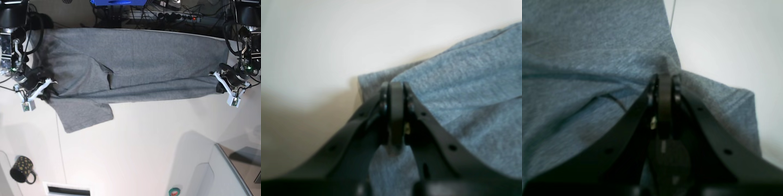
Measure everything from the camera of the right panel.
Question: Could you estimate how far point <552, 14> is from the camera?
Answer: 16.7cm

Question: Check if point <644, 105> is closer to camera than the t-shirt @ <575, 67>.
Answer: yes

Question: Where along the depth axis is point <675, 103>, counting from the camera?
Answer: 9.4cm

